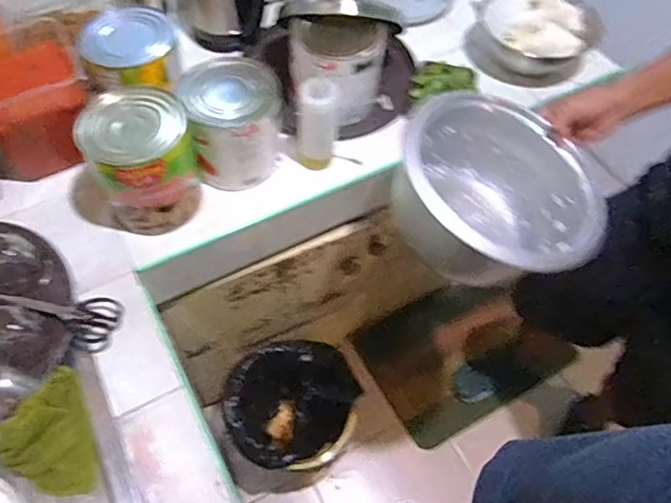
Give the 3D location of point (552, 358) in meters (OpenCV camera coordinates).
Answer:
(0.583, 0.290, 1.510)

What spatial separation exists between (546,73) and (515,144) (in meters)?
0.297

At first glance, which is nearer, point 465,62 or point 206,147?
point 206,147

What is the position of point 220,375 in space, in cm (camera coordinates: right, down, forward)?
(-27.3, 29.1, 119.7)

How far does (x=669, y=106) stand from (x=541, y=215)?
0.268m

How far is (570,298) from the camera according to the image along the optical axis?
1088 mm

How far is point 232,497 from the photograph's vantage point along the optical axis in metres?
0.624

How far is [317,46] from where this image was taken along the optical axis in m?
0.929

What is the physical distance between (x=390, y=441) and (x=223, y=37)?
117.0 cm

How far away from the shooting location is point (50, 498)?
608 millimetres

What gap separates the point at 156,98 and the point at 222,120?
0.331 ft

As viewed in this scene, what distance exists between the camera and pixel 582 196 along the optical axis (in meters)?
0.745

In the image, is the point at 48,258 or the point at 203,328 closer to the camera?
the point at 48,258

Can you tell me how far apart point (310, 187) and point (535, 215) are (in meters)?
0.356

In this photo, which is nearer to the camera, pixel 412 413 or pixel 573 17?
pixel 573 17

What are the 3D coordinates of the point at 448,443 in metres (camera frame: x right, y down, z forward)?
(0.316, 0.555, 1.565)

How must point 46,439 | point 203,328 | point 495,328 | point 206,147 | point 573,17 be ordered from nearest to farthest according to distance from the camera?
point 46,439, point 206,147, point 573,17, point 203,328, point 495,328

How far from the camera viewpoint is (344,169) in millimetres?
899

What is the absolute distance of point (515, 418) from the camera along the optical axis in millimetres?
1567

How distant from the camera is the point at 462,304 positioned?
1564mm

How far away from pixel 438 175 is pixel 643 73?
0.340 metres

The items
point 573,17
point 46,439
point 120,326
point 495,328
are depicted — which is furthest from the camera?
point 495,328

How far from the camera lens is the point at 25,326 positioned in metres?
0.648
